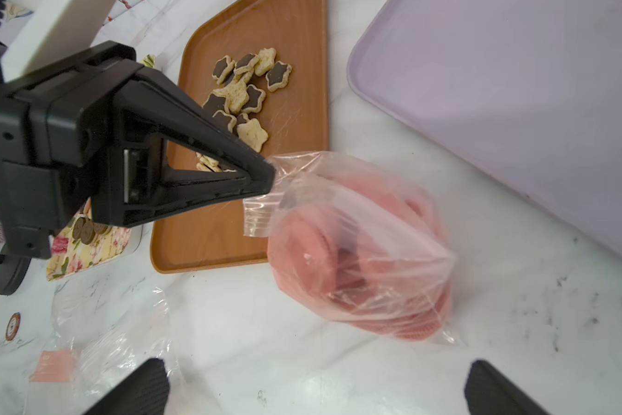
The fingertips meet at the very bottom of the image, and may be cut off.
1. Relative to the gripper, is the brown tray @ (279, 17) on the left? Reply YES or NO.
YES
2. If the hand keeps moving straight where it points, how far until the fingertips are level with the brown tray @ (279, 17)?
33.7 cm
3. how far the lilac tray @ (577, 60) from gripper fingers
21.9 cm
